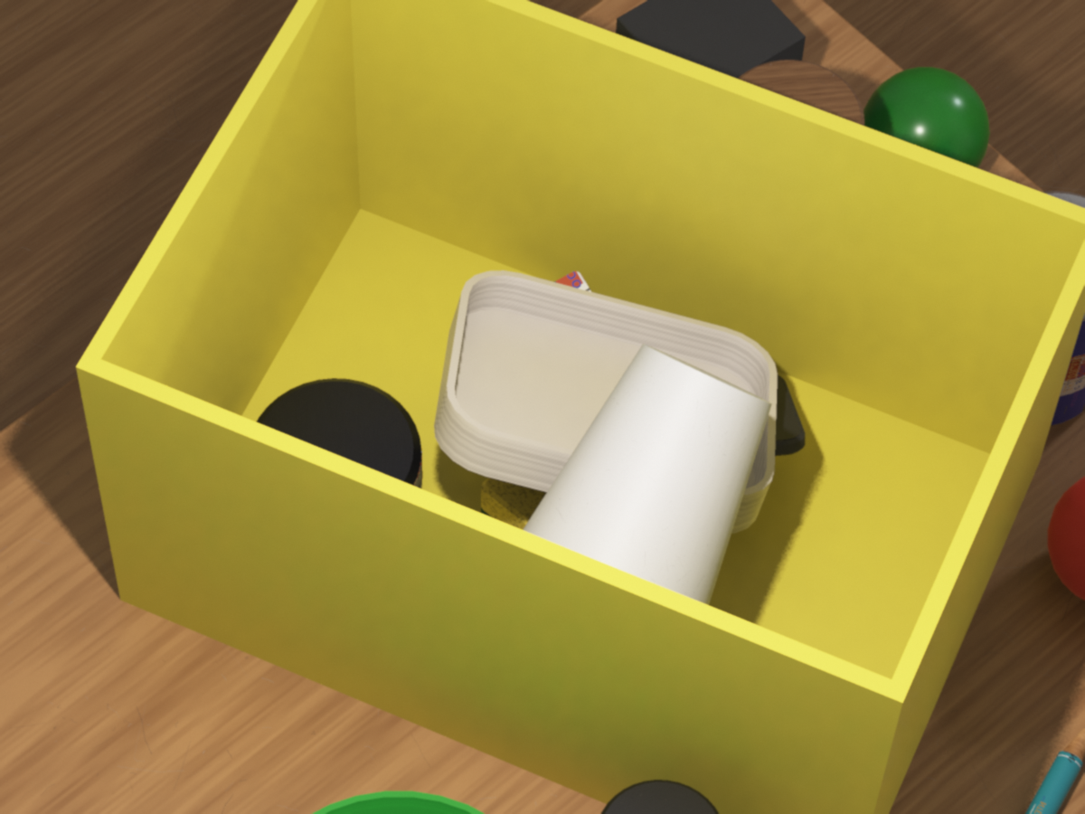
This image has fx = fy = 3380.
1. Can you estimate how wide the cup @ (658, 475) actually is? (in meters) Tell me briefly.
About 0.08 m, judging by the image.
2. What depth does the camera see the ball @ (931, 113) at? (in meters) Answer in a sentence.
It's about 1.72 m away.
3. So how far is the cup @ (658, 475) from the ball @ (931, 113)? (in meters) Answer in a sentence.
My estimate is 0.34 m.
